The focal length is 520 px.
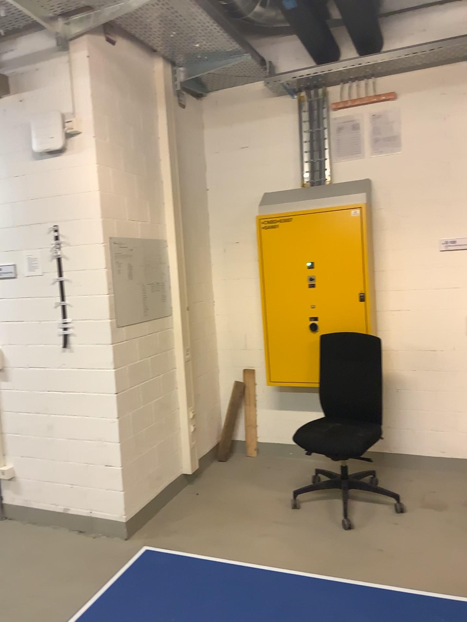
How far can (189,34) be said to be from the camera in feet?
10.3

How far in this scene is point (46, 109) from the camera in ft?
9.95

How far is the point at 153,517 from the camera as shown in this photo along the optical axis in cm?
334

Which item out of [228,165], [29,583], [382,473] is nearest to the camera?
[29,583]

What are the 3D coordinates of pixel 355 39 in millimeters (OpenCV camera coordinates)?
(810, -1753, 3414)

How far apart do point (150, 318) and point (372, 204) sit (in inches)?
71.7

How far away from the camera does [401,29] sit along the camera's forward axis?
3645mm

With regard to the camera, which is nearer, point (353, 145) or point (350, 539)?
point (350, 539)

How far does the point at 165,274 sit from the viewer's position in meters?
3.57

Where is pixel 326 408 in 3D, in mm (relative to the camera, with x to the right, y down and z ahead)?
(654, 729, 3619)

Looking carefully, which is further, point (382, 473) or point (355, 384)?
point (382, 473)

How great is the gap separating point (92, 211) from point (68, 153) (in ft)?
1.27

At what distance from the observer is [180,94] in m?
3.81

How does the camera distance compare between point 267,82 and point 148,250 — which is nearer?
point 148,250

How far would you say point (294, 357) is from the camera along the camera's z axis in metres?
3.84

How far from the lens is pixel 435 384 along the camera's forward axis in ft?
12.3

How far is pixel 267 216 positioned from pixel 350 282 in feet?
2.55

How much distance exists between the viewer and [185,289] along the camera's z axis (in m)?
3.94

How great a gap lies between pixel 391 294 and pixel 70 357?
2.30m

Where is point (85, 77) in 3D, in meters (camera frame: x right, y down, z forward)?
(-0.82, -1.27, 2.90)

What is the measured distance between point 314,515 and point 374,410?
806mm

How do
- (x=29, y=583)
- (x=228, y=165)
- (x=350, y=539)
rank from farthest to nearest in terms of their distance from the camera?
(x=228, y=165), (x=350, y=539), (x=29, y=583)

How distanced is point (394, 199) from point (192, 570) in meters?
3.06
